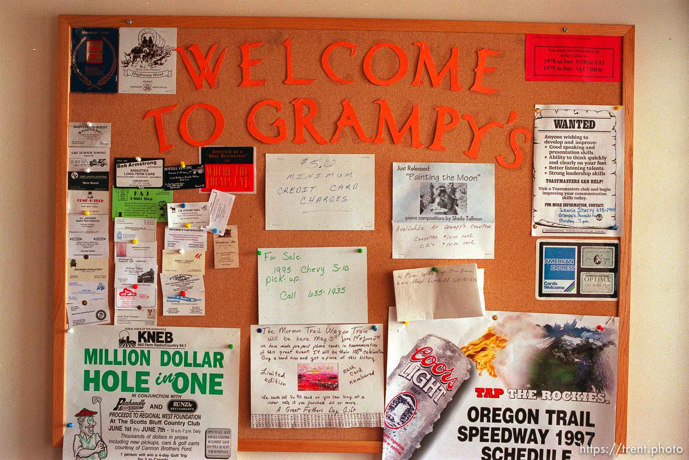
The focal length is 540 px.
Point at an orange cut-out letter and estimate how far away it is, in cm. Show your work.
Location: (202, 65)
Endpoints: (180, 46), (216, 80)
Apparent size = √((216 - 180)² + (80 - 46)²) = 50 px
Actual size ≈ 10.4 cm
Distance = focal length · actual size / apparent size = 540 · 10.4 / 50 = 112.3 cm
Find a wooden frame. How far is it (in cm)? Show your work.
Location: (328, 23)
Endpoints: (55, 201), (630, 164)
Apparent size = √((630 - 55)² + (201 - 164)²) = 576 px
Actual size ≈ 122.9 cm
Distance = focal length · actual size / apparent size = 540 · 122.9 / 576 = 115.2 cm
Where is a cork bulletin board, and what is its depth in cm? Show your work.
Location: (329, 111)
Endpoints: (56, 173), (631, 152)
Apparent size = √((631 - 56)² + (173 - 152)²) = 575 px
Actual size ≈ 123.3 cm
Distance = focal length · actual size / apparent size = 540 · 123.3 / 575 = 115.8 cm
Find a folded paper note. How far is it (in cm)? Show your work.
Location: (437, 292)
Endpoints: (395, 294), (482, 289)
Apparent size = √((482 - 395)² + (294 - 289)²) = 87 px
Actual size ≈ 18.5 cm
Distance = focal length · actual size / apparent size = 540 · 18.5 / 87 = 114.8 cm
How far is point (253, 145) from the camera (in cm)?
114.8
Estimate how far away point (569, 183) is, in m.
1.148
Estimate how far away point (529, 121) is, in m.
1.151
